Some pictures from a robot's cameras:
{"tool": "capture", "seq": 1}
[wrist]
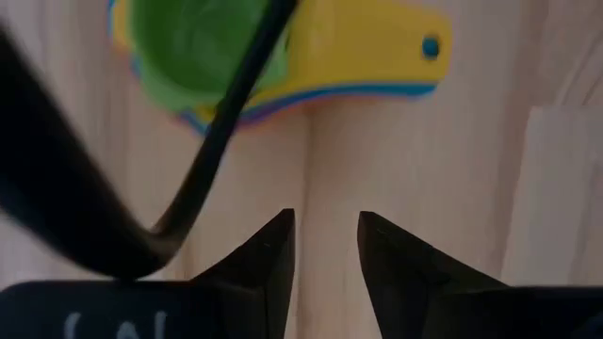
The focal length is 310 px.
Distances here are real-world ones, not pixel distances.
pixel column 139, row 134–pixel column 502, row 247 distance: 0.248 metres
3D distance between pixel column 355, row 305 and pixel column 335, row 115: 0.130 metres
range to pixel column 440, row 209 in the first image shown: 0.198 metres
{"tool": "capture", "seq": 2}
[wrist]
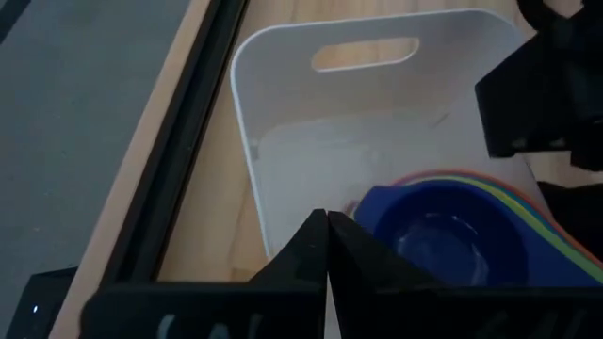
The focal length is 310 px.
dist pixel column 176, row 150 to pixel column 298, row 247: 0.160 metres
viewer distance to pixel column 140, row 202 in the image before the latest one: 0.196 metres
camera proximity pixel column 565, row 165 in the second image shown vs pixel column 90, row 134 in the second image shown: Pixel column 565, row 165 in the second image shown
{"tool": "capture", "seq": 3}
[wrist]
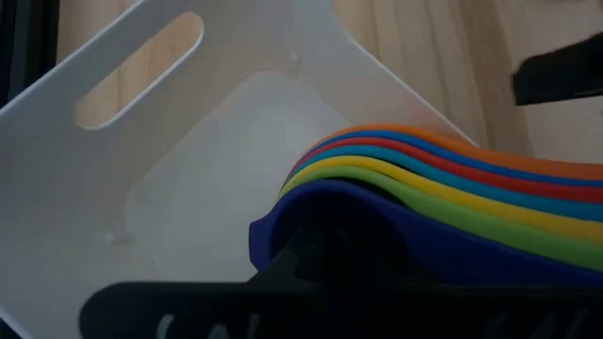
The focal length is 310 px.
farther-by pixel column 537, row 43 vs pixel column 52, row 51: 0.036 metres
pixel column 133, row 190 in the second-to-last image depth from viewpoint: 0.191 metres
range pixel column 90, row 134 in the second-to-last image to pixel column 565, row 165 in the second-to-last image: 1.349 metres
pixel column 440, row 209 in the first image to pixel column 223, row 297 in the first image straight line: 0.191 metres
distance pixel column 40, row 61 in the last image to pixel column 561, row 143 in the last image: 0.301 metres
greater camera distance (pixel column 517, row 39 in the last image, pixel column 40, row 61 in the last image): Pixel column 517, row 39 in the last image
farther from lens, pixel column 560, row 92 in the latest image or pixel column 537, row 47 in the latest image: Pixel column 537, row 47 in the latest image
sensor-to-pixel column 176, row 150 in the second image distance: 0.206 metres
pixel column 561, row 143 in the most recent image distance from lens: 0.185 metres
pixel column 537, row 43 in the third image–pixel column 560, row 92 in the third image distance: 0.119 metres
